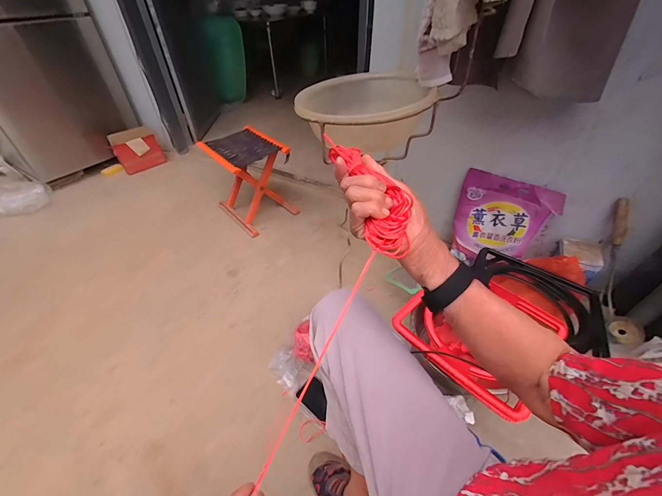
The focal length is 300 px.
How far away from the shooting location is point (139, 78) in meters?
1.641

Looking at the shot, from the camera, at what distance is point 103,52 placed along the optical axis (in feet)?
5.425

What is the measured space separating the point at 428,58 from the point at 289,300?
2.613 feet

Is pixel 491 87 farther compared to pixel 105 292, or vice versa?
pixel 105 292

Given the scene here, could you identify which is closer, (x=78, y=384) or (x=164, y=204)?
(x=78, y=384)

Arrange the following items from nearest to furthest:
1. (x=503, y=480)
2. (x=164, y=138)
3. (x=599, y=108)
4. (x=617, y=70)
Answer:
(x=503, y=480), (x=617, y=70), (x=599, y=108), (x=164, y=138)

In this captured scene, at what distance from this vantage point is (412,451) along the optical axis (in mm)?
370

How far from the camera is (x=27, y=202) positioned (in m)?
1.472

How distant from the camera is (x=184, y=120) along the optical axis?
181.6 centimetres

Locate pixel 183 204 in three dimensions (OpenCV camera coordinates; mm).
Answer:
(-719, -210, 1444)

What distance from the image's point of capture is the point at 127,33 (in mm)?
1495

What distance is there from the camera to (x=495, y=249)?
993 millimetres

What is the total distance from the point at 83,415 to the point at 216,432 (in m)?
0.381

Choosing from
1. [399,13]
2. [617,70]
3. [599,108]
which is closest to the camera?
[617,70]

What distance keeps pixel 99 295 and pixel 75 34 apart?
1.835 m

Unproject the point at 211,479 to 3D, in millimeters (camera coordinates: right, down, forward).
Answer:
(-273, 528, 676)

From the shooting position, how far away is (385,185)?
0.340 meters

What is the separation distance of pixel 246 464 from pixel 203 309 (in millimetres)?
466

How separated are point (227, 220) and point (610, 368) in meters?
1.324

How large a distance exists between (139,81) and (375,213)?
6.397 feet

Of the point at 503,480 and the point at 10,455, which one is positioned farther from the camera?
the point at 10,455

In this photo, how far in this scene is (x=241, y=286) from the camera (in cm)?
104.4

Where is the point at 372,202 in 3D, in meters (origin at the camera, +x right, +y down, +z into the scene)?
(0.045, -0.049, 0.320)
